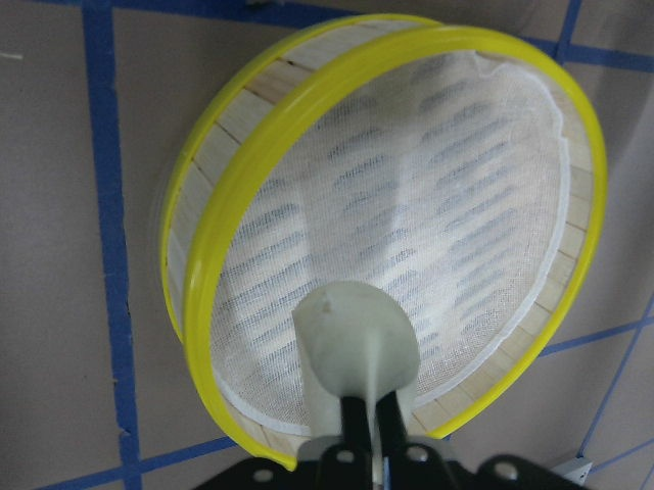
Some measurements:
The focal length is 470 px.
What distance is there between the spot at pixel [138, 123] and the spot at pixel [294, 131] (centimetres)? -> Around 7.7 cm.
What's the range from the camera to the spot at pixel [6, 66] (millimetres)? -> The spot at pixel [6, 66] sits about 164 mm away.
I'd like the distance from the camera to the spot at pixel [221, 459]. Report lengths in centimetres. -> 29.3 cm from the camera.
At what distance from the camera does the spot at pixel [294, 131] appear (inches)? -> I'd say 6.0 in.
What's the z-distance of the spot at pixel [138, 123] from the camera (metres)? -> It's roughly 0.190 m from the lens.
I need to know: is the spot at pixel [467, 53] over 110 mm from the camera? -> Yes.
